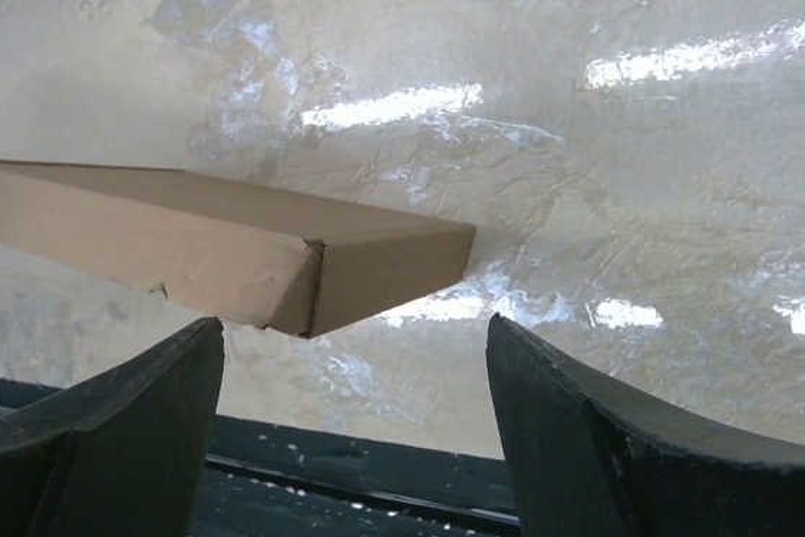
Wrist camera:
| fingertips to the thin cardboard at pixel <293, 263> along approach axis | 20 mm |
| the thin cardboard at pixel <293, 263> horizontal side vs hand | left |
